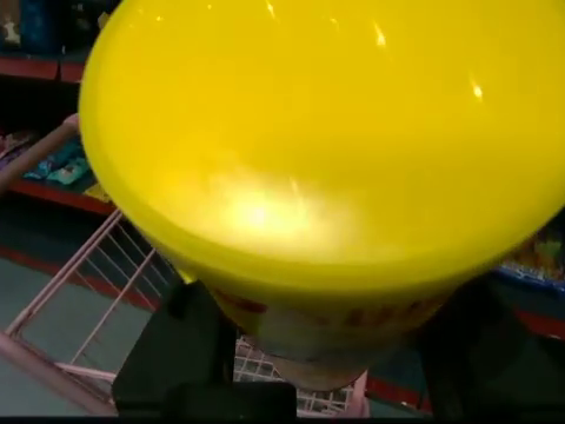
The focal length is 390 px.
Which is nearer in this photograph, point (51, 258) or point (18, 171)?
point (18, 171)

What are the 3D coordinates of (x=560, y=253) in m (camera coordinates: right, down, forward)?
(0.586, 0.088, 0.786)

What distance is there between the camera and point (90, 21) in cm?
88.4

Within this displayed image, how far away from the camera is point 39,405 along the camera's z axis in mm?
1319

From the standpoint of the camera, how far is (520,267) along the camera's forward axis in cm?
76.5

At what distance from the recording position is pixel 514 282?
764mm

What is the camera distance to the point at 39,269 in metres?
1.732

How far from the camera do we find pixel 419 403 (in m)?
1.005

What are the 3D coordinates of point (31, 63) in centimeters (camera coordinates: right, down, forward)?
(-57.1, -33.8, 88.7)

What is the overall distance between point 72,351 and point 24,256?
1.936ft

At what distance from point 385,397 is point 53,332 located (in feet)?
4.161

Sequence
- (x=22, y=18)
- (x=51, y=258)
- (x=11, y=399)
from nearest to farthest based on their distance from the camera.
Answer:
1. (x=22, y=18)
2. (x=11, y=399)
3. (x=51, y=258)

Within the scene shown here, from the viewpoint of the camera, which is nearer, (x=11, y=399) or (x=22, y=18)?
(x=22, y=18)

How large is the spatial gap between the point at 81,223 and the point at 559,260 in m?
1.822

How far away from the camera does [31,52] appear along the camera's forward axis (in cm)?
90.6

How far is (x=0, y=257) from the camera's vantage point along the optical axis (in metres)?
1.840

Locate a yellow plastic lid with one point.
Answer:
(340,153)

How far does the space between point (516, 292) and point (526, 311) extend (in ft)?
0.138
